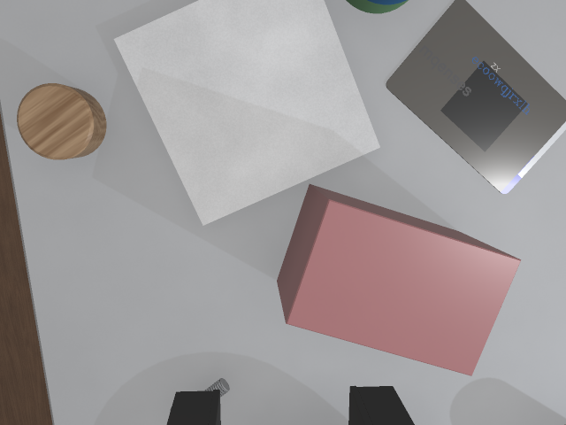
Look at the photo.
(1) So how far away from us is the card seen at column 481, row 96 in this picture?
a: 6 inches b: 4 inches c: 13 inches d: 9 inches
Solution: d
(2) So how far is the card seen at column 481, row 96 from the block seen at column 392, row 282?
a: 4 inches b: 2 inches
Solution: a
(3) Say the depth of the cylinder seen at column 61, row 121.
a: 4 inches b: 7 inches c: 5 inches
Solution: b
